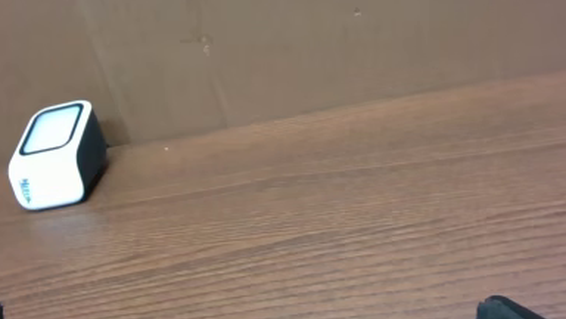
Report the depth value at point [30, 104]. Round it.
67 cm
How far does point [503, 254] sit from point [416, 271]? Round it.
6 cm
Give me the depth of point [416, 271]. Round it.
35 cm
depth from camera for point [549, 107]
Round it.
51 cm
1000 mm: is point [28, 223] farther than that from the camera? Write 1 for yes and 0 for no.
0
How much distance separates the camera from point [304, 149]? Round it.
55 cm
